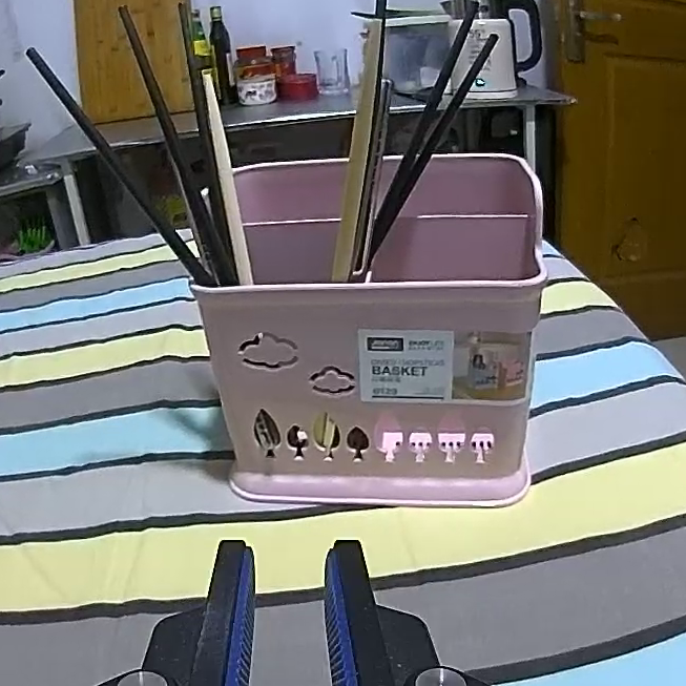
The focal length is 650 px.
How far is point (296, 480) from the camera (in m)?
0.306
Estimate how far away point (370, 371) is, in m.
0.265
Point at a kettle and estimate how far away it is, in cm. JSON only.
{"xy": [500, 85], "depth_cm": 120.2}
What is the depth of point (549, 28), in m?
1.271
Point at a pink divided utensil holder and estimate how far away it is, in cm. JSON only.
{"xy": [390, 389], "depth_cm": 26.8}
